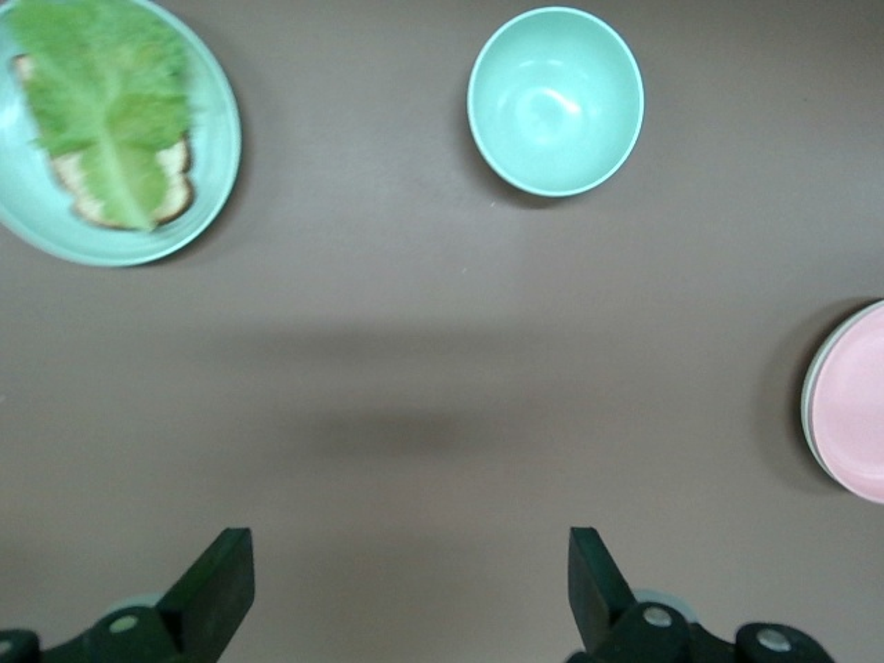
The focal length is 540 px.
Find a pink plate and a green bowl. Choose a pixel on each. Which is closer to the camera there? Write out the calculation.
Pink plate: at (854, 415), depth ≈ 51.7 cm
Green bowl: at (557, 100), depth ≈ 44.0 cm
Comparison: 44.0 < 51.7
Closer to the camera: green bowl
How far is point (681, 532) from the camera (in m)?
0.529
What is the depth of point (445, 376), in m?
0.479
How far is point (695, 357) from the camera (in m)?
0.499
